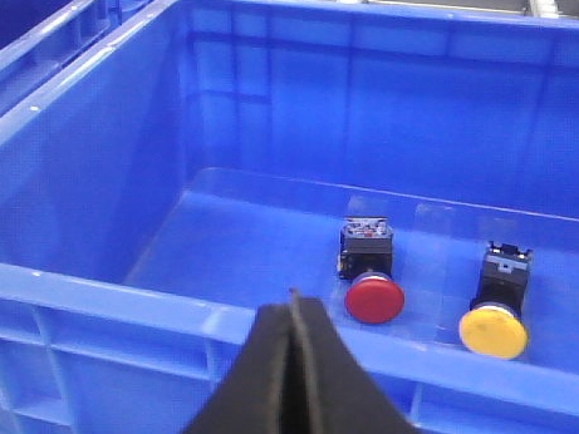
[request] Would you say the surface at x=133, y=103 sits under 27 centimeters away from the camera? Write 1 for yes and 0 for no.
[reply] 0
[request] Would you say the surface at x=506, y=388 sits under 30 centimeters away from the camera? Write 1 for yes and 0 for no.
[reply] 1
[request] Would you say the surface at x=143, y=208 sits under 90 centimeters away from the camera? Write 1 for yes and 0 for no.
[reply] 1
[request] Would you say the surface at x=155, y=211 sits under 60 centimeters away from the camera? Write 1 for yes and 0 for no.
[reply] 1
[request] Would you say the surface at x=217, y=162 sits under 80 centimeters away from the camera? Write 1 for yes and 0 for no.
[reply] 1
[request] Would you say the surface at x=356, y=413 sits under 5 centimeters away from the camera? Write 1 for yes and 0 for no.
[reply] 0
